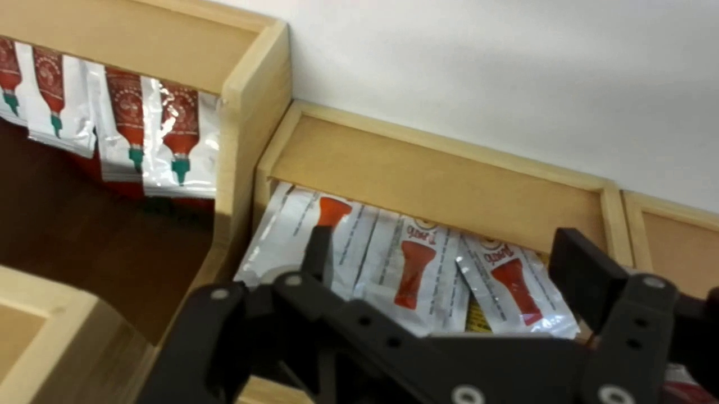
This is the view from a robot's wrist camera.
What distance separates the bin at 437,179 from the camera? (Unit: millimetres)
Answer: 190 mm
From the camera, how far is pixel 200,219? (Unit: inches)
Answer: 11.3 in
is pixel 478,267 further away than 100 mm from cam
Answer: yes
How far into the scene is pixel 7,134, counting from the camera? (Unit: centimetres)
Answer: 23.7 cm
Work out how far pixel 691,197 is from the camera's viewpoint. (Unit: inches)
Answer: 7.7 in
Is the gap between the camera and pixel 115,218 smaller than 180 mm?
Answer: no
